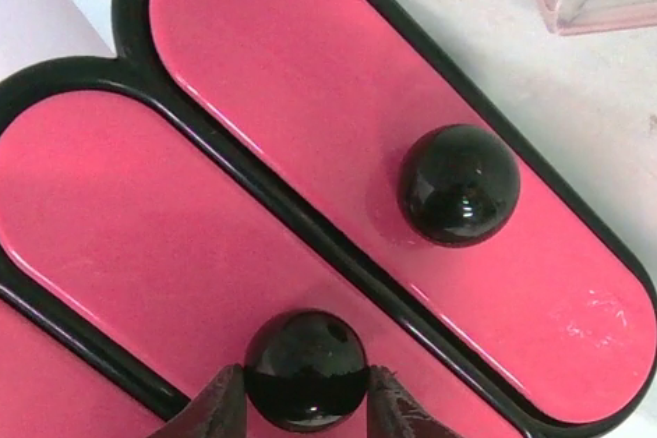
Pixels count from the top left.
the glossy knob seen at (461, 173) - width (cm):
2.8
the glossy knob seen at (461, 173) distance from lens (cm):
14.1
